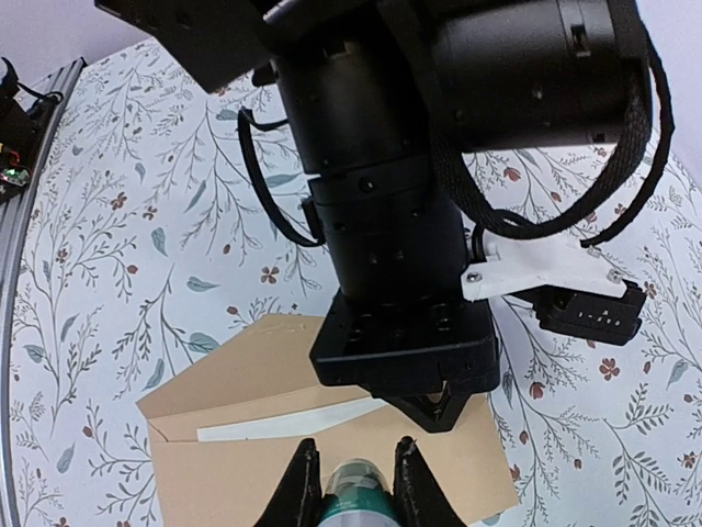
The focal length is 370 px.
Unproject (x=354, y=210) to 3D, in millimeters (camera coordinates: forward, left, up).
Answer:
(125, -1, 17)

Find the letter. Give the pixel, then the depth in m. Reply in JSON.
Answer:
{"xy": [286, 419], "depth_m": 0.209}

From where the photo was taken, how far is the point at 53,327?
24.5 centimetres

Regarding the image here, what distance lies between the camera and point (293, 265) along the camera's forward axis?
260mm

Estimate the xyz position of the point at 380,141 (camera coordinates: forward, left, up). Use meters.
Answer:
(0.114, -0.009, 0.038)

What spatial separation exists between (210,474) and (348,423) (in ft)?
0.308

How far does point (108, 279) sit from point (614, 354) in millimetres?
393

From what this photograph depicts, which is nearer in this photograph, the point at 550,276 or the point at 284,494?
the point at 284,494

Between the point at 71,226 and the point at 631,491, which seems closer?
the point at 631,491

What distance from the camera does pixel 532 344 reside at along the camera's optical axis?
223mm

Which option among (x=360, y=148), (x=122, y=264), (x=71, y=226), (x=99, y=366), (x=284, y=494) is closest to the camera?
(x=284, y=494)

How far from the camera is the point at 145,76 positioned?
40.1 centimetres

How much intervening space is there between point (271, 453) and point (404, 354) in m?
0.134

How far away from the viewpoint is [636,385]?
20.1 cm

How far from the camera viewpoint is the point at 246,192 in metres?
0.292

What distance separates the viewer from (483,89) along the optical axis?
0.080 meters

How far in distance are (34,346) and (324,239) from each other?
291mm

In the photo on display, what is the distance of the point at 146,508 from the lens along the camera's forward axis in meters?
0.183
